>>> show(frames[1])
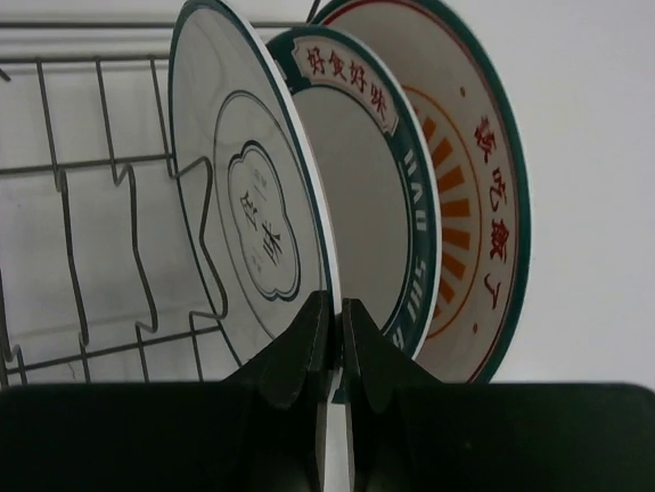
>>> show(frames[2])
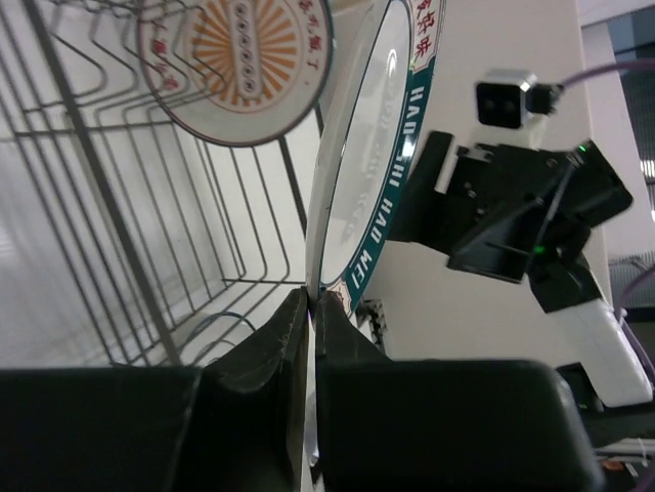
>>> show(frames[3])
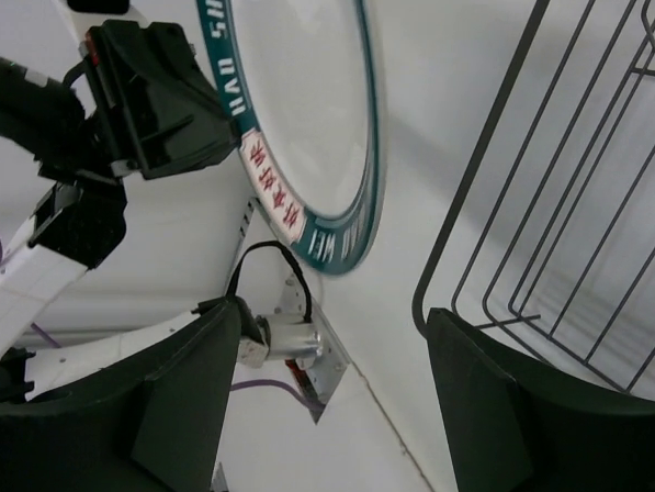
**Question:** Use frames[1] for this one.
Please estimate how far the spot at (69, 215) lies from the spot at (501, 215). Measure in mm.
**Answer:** 251 mm

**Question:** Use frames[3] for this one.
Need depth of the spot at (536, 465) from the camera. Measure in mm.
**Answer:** 67 mm

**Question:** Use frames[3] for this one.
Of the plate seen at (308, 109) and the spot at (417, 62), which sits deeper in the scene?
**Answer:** the spot at (417, 62)

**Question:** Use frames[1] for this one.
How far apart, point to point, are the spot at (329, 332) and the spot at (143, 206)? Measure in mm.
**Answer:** 212 mm

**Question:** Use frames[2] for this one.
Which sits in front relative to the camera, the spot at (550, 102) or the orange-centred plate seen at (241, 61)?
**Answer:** the spot at (550, 102)

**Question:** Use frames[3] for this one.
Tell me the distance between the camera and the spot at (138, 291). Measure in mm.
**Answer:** 921 mm

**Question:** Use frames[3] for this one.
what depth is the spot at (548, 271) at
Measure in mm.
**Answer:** 347 mm

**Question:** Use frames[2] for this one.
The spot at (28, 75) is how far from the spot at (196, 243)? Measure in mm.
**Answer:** 215 mm

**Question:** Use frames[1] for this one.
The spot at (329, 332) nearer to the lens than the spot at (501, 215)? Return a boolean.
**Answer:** true

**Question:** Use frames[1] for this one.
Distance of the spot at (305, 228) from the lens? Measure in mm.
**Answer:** 150 mm

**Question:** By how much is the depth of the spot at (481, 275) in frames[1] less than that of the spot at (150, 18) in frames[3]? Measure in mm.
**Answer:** 476 mm

